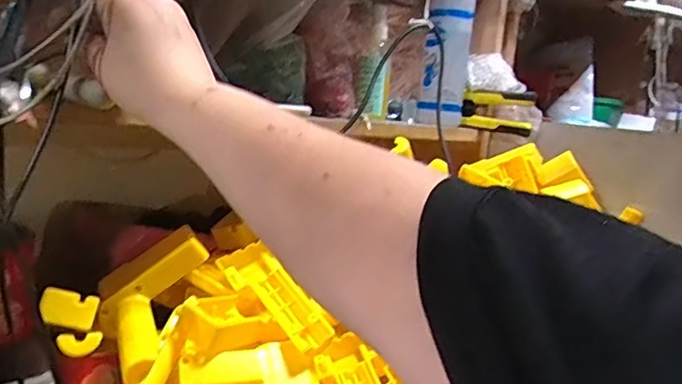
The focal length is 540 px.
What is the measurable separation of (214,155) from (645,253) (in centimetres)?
21.2

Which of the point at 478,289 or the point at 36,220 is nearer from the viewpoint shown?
the point at 478,289

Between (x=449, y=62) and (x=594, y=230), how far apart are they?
551 millimetres

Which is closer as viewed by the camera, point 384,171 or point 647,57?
point 384,171

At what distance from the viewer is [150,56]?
1.058 ft

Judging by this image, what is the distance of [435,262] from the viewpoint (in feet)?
0.696

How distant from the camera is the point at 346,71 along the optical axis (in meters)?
0.688

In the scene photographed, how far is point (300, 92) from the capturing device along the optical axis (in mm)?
621

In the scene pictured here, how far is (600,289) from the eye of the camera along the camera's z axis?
0.612 feet

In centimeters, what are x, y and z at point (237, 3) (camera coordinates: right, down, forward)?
(-10.5, -19.3, 56.9)

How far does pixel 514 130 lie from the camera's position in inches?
29.17

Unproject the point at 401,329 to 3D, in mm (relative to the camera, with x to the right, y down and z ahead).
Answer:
(26, 58, 226)

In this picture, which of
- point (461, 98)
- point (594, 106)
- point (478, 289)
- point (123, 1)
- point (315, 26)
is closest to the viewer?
point (478, 289)

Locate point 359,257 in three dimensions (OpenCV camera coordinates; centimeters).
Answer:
(0.8, 2.9, 23.8)

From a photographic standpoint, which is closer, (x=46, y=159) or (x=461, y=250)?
(x=461, y=250)

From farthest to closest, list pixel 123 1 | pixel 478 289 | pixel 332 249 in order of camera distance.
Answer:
pixel 123 1 > pixel 332 249 > pixel 478 289

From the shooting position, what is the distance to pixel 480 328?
0.657 ft

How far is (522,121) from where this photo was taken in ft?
2.401

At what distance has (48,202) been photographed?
0.643 meters

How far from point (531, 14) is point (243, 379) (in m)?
0.790

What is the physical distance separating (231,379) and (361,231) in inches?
9.93

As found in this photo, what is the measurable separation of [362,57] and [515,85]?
0.782 feet

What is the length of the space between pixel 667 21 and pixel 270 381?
128.4cm
